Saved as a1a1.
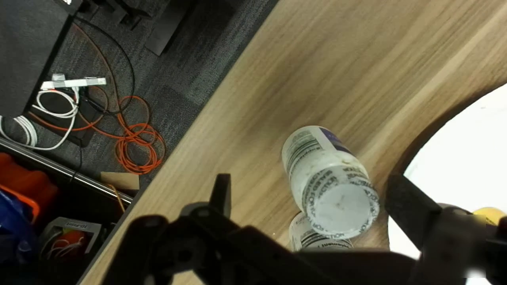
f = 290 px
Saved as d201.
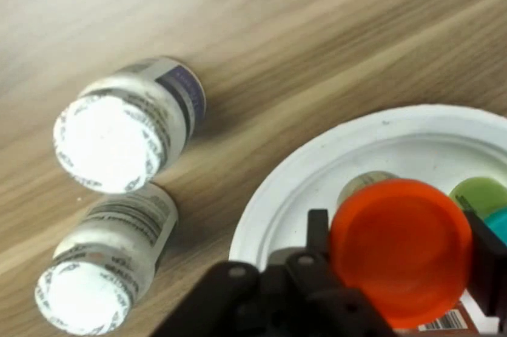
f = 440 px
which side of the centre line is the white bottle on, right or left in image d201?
left
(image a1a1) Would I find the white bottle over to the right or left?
right
